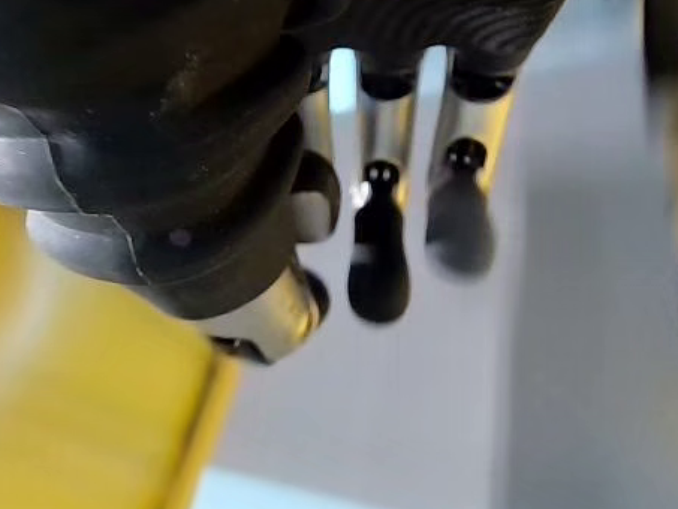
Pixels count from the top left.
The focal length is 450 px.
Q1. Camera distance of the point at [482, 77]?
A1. Around 0.128 m

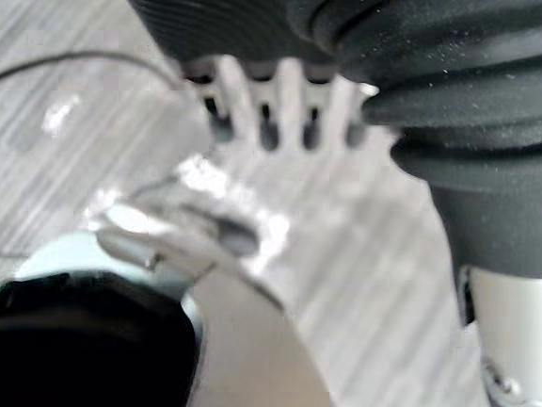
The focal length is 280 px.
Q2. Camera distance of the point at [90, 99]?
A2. Around 0.560 m

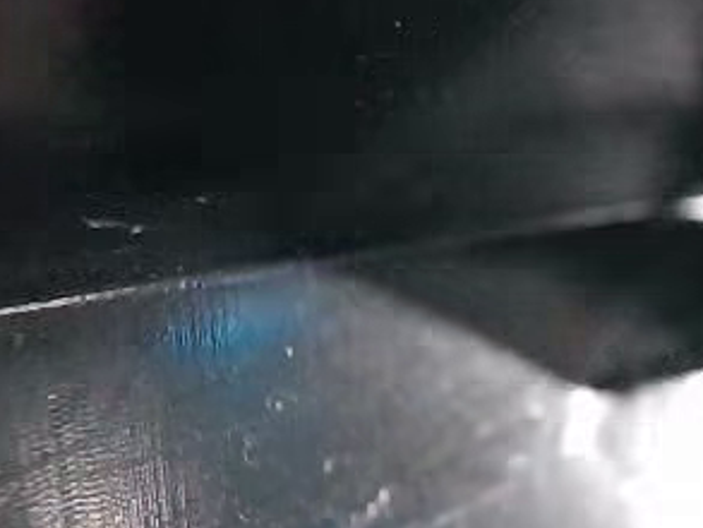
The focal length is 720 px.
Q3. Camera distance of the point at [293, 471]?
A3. Around 0.080 m

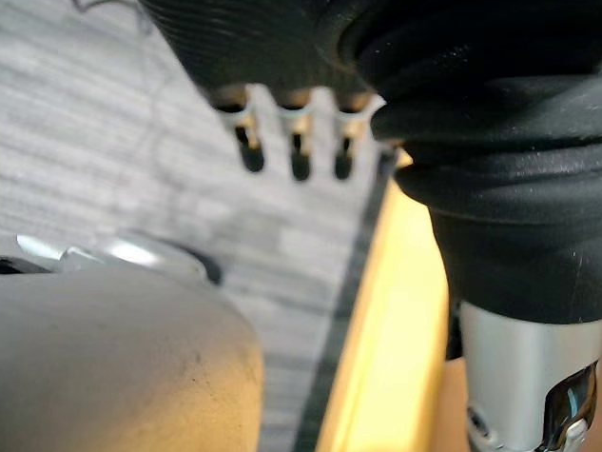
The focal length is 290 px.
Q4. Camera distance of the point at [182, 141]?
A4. Around 0.572 m

